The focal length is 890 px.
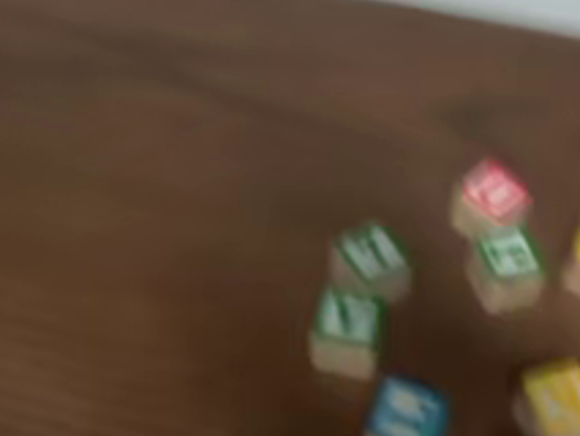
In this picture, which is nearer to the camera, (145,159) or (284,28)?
(145,159)

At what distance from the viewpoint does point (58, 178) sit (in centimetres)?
52.4

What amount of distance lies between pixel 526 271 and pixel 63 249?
9.65 inches

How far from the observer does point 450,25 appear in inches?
23.78

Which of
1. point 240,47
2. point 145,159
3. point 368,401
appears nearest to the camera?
point 368,401

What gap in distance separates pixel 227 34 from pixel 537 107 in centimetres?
20.9

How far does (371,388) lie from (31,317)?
17.5cm

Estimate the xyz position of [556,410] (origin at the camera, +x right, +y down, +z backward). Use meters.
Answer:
(0.125, 0.089, -0.397)

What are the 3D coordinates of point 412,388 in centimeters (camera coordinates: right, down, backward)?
(5.8, 7.9, -40.6)

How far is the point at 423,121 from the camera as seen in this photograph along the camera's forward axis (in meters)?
0.549

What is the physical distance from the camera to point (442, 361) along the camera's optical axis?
1.470ft

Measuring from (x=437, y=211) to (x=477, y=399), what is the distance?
119mm

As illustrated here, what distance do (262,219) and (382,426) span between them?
15.4cm

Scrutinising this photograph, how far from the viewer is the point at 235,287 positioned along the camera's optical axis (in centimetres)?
47.7

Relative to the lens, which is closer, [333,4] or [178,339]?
[178,339]

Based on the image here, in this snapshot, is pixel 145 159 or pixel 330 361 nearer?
pixel 330 361

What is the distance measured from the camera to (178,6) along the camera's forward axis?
0.613 metres

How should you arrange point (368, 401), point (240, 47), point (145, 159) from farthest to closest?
point (240, 47)
point (145, 159)
point (368, 401)

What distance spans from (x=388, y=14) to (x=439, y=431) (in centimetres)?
32.1

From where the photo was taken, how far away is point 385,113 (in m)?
0.554

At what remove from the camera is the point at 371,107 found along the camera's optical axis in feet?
1.828

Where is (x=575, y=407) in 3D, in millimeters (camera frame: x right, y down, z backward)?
(134, 89, -398)

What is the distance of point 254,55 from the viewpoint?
584mm
